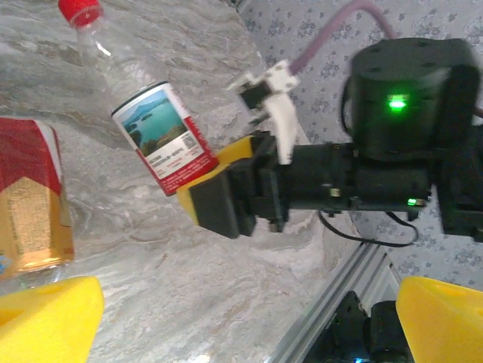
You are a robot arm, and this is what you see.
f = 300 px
Measured left/right from the fingertips, the bottle @ (139, 98) sits 9.3 centimeters to the left.
The fingertips would draw level with the bottle @ (139, 98) after a forward move of 18.8 centimeters.
The gripper's vertical error to the bottle @ (139, 98), expressed in its own frame, is 2.7 centimeters up.
